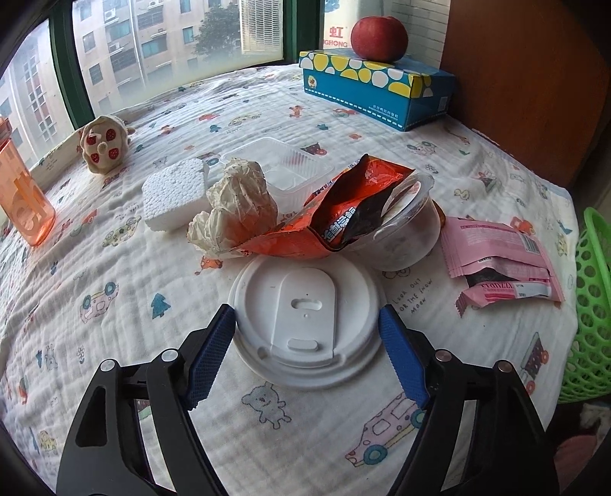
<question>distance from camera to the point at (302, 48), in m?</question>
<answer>It's 0.519 m away.</answer>
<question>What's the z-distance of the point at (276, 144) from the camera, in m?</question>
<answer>The depth is 0.244 m.</answer>
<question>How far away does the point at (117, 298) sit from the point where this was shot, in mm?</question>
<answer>133 mm from the camera.</answer>
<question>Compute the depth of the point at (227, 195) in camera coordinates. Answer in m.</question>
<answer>Somewhere near 0.123 m.</answer>
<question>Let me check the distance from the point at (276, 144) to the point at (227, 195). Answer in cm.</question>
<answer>My estimate is 14.8 cm.</answer>
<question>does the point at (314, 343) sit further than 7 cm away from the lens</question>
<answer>Yes</answer>
